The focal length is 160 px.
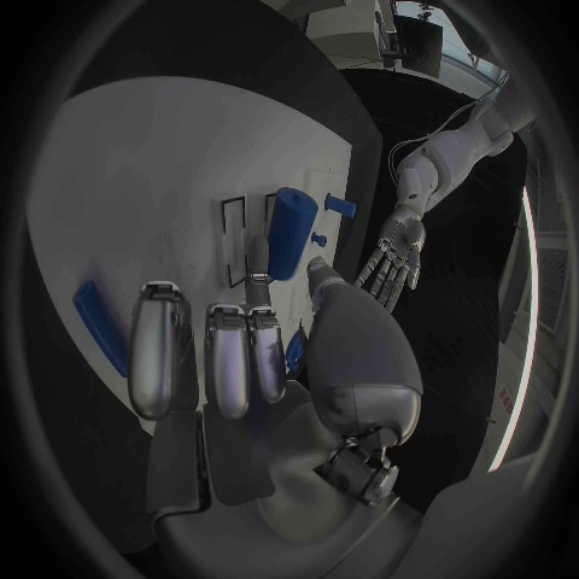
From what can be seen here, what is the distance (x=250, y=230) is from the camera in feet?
0.414

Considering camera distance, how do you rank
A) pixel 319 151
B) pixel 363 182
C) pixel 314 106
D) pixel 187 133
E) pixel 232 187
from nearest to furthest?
pixel 187 133
pixel 232 187
pixel 314 106
pixel 319 151
pixel 363 182

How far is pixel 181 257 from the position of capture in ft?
0.323

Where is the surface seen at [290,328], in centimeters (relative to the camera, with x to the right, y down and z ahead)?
(0.8, 5.8, 28.5)

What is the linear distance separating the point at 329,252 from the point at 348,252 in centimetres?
16.3

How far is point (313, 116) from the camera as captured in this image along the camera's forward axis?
149mm

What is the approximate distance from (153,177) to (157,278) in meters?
0.051

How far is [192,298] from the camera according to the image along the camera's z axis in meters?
0.116

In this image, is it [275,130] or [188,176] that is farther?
[275,130]

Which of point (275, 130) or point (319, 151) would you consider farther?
point (319, 151)

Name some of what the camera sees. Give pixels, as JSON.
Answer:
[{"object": "blue block", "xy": [290, 233]}, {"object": "flat blue bar", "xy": [99, 327]}]

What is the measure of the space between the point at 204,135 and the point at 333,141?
0.641ft

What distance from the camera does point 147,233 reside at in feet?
0.243

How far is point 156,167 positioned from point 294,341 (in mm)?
293

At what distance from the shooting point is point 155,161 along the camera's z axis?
0.206ft

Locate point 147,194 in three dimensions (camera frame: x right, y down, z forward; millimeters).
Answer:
(-78, -43, 67)

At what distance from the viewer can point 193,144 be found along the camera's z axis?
7.7 cm

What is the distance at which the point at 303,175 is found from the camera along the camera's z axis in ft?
0.559
